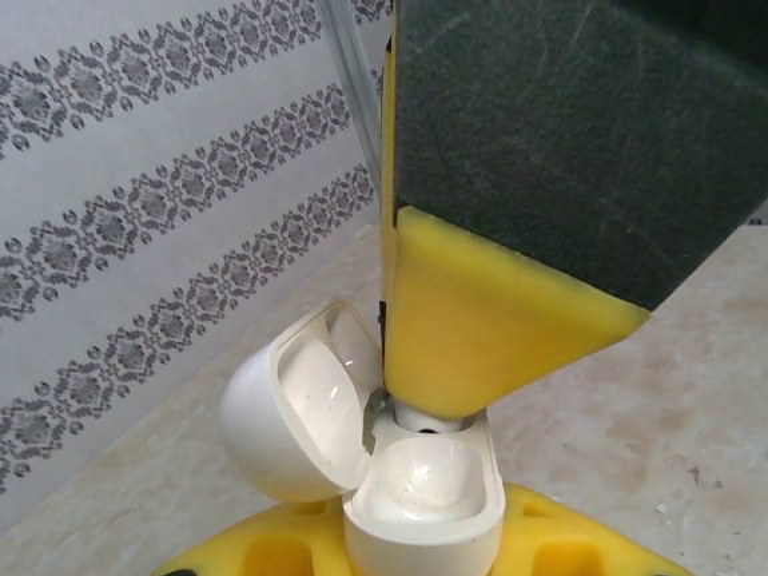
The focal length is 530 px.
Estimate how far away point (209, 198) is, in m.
0.67
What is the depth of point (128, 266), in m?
0.59
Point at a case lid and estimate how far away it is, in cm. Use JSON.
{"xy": [291, 408], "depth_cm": 6.2}
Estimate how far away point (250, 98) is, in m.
0.71
